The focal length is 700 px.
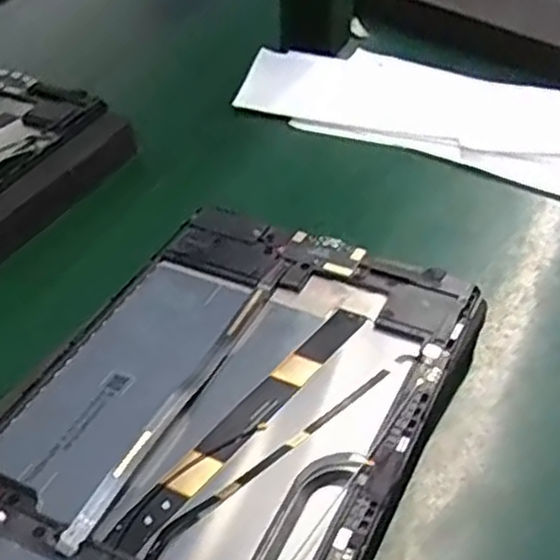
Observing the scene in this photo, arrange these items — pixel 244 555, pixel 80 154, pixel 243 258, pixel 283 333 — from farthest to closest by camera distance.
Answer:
pixel 80 154 → pixel 243 258 → pixel 283 333 → pixel 244 555

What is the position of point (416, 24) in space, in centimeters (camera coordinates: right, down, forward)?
(10.5, -19.1, 57.5)

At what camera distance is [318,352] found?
11.55 inches

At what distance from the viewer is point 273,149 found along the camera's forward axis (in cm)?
45.9

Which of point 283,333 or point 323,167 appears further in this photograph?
point 323,167

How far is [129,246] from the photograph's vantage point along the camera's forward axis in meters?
0.391

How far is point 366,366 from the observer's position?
0.289 m

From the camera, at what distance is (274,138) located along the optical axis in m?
0.467

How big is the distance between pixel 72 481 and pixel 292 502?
0.081m

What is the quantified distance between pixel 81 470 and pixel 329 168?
0.849 feet

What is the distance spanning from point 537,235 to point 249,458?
0.220m

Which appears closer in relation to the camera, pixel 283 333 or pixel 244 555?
pixel 244 555

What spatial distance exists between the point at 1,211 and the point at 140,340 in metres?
0.150

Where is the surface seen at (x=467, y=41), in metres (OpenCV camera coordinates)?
(0.139, -0.173, 0.556)

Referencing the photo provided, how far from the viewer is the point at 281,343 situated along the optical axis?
0.980 feet

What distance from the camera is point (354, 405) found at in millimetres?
272

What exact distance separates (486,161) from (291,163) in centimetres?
11.9

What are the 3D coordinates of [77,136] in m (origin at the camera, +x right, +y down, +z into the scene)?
(-0.124, -0.085, 0.454)

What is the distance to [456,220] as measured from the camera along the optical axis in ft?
1.329

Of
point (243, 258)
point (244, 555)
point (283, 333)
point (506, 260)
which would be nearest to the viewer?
point (244, 555)

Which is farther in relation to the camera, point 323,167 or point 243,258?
point 323,167

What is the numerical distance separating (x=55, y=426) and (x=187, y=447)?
2.13 inches

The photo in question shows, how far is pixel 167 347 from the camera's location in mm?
297
